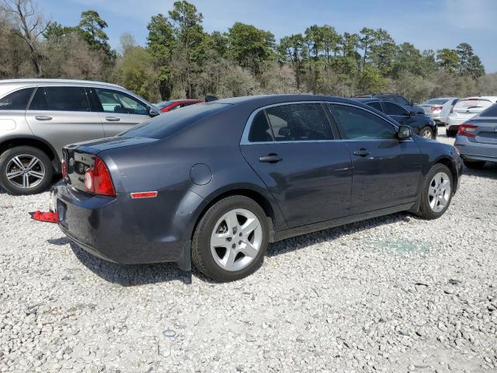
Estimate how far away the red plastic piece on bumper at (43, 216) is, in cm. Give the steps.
Endpoints: (30, 216), (58, 217)
Physical span ≈ 26.4 cm
Span in the image = sqrt((58 - 30)^2 + (217 - 216)^2) = 28 px
Focal length ≈ 400 px
Depth = focal length * physical span / span in the image = 400 * 26.4 / 28 = 377.1 cm
